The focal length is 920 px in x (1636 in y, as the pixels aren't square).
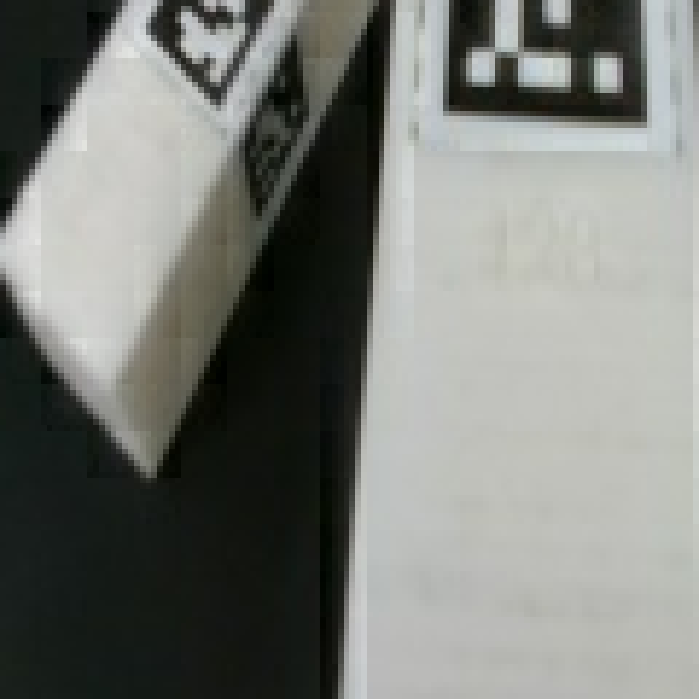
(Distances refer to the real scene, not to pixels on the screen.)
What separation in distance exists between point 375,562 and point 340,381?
0.451 feet

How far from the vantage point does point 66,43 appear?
0.792ft

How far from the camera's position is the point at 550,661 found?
73 mm

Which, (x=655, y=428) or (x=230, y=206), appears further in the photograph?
(x=230, y=206)

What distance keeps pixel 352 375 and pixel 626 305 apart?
0.136 metres

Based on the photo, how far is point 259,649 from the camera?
7.94 inches

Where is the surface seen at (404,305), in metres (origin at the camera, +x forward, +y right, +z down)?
(0.084, 0.005, -0.002)

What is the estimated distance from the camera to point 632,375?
7.9 centimetres

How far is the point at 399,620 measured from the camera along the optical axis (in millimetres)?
75

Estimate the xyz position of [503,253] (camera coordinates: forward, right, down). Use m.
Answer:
(0.084, 0.014, -0.005)

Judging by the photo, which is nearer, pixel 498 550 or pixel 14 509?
pixel 498 550

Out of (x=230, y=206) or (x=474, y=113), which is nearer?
(x=474, y=113)

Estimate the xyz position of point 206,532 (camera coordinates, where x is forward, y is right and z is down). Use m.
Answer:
(0.209, -0.031, 0.023)

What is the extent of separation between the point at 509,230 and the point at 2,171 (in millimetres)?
180

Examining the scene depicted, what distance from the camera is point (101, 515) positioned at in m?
0.212

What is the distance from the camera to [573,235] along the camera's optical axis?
3.28 inches

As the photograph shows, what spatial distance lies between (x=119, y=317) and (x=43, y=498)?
0.039 meters

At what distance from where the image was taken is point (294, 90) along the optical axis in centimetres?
21.4

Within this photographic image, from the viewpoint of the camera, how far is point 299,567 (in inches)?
8.07

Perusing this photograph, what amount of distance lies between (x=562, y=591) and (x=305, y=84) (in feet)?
0.500

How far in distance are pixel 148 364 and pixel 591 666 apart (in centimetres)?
13.8
